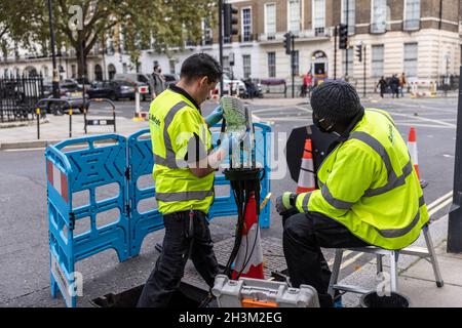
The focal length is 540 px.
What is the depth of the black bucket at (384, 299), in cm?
342.4
